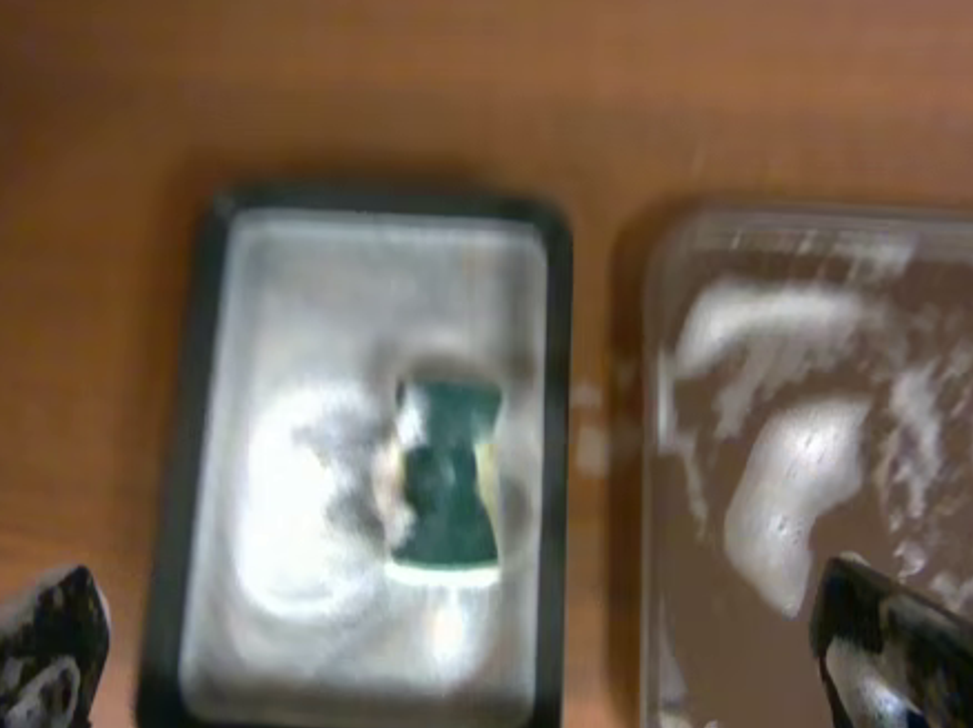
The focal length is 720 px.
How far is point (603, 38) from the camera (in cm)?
42.8
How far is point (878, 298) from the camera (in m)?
0.39
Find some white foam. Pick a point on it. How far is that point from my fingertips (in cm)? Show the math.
Where the fingertips would meet: pixel (455, 602), depth ≈ 9.5 cm
White foam: pixel (805, 460), depth ≈ 37.5 cm
Ahead = object depth − fingertip depth = 37.5 − 9.5 = 28.0 cm
Right of the fingertips ≈ 18.0 cm
Down from the fingertips ≈ 2.5 cm
Distance = √(ahead² + right² + down²) = √(28.0² + 18.0² + 2.5²) = 33.4 cm
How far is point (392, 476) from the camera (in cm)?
35.8
